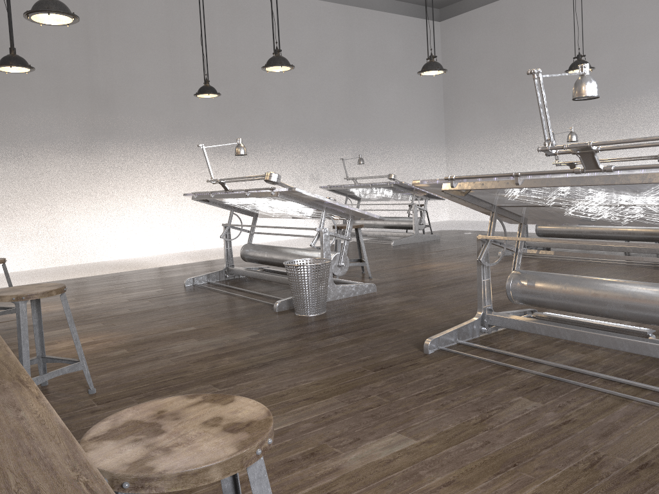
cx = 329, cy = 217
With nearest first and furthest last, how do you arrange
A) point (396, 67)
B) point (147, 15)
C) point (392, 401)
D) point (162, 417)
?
point (162, 417) → point (392, 401) → point (147, 15) → point (396, 67)

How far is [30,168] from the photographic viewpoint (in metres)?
7.75

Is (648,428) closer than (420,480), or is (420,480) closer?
(420,480)

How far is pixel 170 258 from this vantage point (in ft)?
26.7

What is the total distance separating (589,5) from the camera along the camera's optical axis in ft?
32.1

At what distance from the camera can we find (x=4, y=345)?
99cm

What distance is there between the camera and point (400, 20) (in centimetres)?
1179

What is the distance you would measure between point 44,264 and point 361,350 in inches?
247

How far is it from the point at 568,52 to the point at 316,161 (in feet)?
16.1

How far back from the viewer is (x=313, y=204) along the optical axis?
4470 millimetres

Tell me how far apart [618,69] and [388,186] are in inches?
181

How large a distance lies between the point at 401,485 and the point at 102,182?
24.9ft

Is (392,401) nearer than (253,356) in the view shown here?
Yes

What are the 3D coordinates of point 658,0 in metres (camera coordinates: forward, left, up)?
(8.91, -5.14, 3.39)

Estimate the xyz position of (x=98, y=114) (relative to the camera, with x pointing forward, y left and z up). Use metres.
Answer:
(8.26, 3.35, 1.49)

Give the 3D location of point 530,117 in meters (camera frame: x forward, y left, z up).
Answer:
(10.87, -3.83, 1.90)

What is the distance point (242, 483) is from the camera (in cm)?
177

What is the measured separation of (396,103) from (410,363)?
31.0ft

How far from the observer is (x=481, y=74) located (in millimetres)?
11703

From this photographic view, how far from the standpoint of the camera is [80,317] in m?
4.40

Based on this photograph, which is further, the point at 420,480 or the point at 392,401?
the point at 392,401

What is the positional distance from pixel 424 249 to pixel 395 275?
83.2 inches

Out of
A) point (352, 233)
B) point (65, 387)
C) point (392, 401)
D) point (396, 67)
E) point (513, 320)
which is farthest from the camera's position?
point (396, 67)
